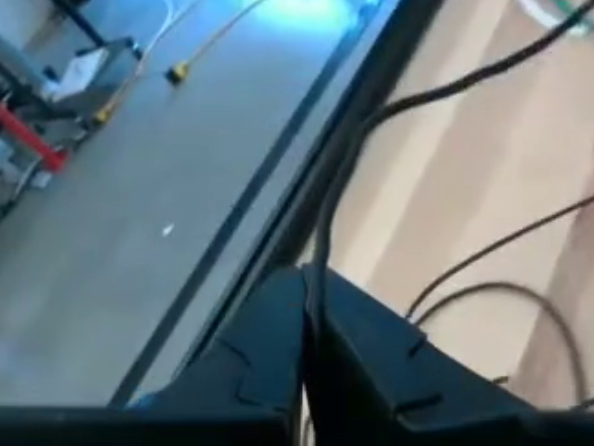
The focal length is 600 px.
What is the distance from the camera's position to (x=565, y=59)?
34.5 centimetres

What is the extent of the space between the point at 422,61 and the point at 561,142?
13.3 centimetres

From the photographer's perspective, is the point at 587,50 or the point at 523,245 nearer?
the point at 523,245

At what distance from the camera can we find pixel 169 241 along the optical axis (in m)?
1.944

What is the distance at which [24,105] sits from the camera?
325.2 cm

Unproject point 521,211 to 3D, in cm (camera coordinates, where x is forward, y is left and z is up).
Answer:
(29.8, -10.7, 0.6)

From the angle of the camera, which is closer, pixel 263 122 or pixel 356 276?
pixel 356 276

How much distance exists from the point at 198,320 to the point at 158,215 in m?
0.583

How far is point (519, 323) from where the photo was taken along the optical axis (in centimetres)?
26.4

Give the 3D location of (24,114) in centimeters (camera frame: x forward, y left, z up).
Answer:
(325.2, 157.2, 62.3)

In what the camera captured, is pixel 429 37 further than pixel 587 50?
Yes

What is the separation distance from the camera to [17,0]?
3.727m

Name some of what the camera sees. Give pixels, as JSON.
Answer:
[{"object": "cord", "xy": [325, 237]}]

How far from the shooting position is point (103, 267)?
81.22 inches

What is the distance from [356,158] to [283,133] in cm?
163.2

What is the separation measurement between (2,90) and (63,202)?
111.7 cm

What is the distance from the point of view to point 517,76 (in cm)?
35.7

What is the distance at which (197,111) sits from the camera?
2.432m
